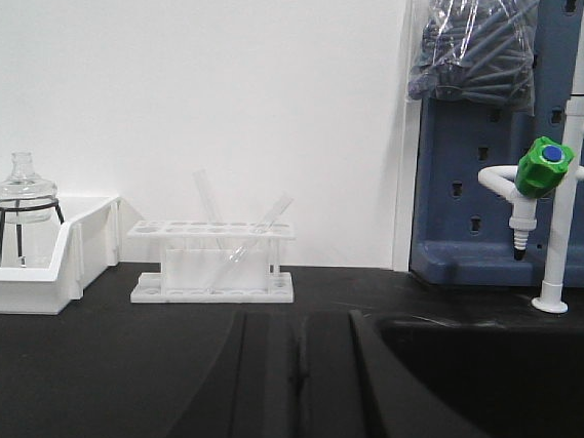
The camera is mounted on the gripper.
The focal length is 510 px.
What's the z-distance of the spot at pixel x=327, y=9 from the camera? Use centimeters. 76.9 centimeters
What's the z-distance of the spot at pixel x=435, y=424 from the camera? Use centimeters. 7.3 centimeters
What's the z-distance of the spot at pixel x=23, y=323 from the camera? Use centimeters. 61.8 centimeters
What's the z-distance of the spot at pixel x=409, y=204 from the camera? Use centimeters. 81.5 centimeters
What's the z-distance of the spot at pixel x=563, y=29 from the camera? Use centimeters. 72.8 centimeters
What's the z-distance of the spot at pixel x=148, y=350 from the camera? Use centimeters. 55.8 centimeters
